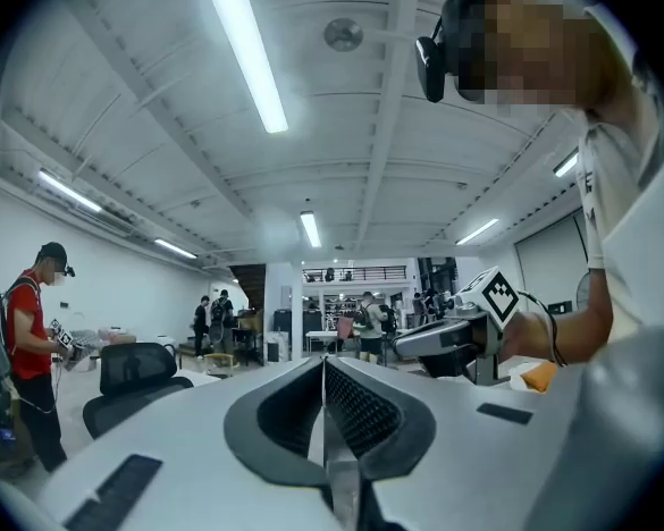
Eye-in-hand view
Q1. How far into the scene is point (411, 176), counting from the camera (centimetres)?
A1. The estimated depth of point (411, 176) from the camera is 205.4 cm.

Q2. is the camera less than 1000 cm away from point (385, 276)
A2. Yes

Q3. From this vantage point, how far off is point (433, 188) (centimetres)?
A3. Point (433, 188) is at a depth of 225.6 cm.

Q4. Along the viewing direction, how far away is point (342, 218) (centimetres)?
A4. The z-distance from the camera to point (342, 218) is 307.7 cm.

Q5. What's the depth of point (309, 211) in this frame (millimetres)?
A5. In camera coordinates, point (309, 211) has a depth of 2357 mm.

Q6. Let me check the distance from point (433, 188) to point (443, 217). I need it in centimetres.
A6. Measured point to point, point (433, 188) and point (443, 217) are 100.9 cm apart.

